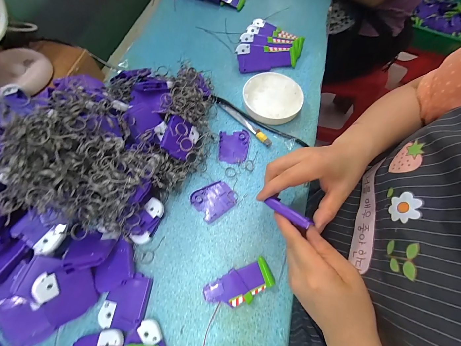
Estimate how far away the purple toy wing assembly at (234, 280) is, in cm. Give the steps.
Edges: (205, 301), (269, 269)
Real span across the line of sight ≈ 9.4 cm
Span in the image = √((269 − 205)² + (301 − 269)²) = 72 px
Focal length ≈ 210 px
Depth = focal length × real span ÷ span in the image = 210 × 9.4 ÷ 72 = 27.4 cm
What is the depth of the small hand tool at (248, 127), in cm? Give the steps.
Edges: (220, 102), (270, 145)
Real span across the line of sight ≈ 11.8 cm
Span in the image = √((270 − 220)² + (145 − 102)²) = 66 px
Depth = focal length × real span ÷ span in the image = 210 × 11.8 ÷ 66 = 37.5 cm
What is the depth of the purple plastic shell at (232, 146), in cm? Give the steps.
Edges: (234, 131), (234, 164)
Real span across the line of sight ≈ 5.5 cm
Span in the image = 164 − 131 = 33 px
Depth = focal length × real span ÷ span in the image = 210 × 5.5 ÷ 33 = 35.0 cm
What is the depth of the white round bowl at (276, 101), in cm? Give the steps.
Edges: (242, 98), (304, 98)
Real span across the line of sight ≈ 11.2 cm
Span in the image = 304 − 242 = 62 px
Depth = focal length × real span ÷ span in the image = 210 × 11.2 ÷ 62 = 37.9 cm
